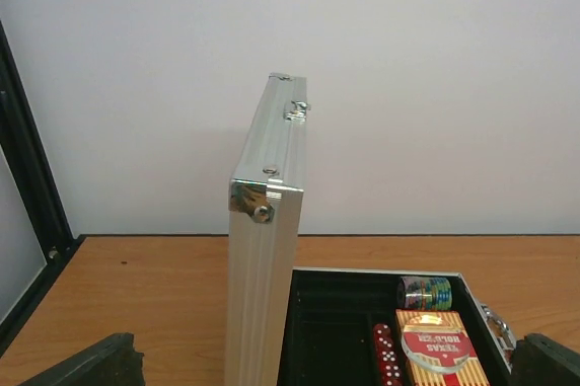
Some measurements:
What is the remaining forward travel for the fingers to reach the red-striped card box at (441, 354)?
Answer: 197 mm.
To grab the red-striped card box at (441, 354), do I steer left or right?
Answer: Right.
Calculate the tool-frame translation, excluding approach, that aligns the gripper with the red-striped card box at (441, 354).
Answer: 103 mm right / 187 mm down.
